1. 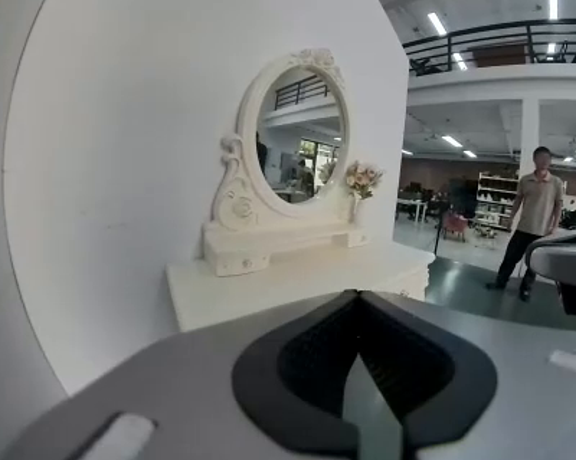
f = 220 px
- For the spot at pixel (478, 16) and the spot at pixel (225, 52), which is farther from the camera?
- The spot at pixel (478, 16).
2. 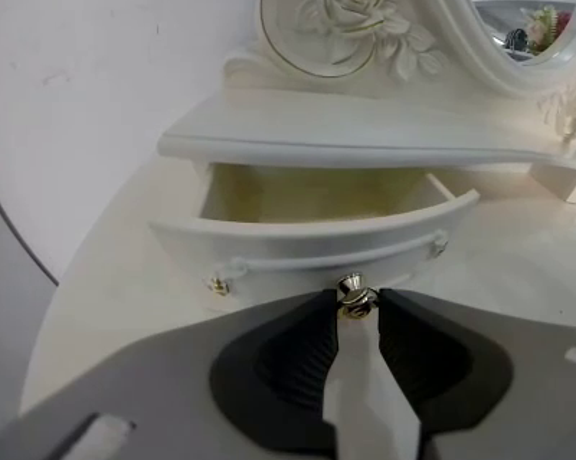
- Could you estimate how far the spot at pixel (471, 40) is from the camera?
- 0.119 meters.
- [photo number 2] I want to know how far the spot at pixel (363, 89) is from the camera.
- 0.185 meters.
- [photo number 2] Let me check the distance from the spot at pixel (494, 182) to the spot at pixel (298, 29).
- 0.339 meters.
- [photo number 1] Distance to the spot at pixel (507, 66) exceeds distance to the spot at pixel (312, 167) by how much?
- 0.299 meters.
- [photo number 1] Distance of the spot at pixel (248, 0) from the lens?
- 0.528 meters.
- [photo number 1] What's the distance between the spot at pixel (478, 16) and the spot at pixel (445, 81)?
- 2.597 meters.
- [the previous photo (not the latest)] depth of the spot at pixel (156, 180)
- 0.629 meters.
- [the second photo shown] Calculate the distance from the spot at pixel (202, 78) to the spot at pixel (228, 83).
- 0.060 meters.
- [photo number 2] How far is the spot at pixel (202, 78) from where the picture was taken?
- 0.214 meters.
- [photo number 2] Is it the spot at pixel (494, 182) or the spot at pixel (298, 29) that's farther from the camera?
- The spot at pixel (494, 182).
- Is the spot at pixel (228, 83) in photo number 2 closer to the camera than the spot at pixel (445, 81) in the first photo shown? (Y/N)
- Y.
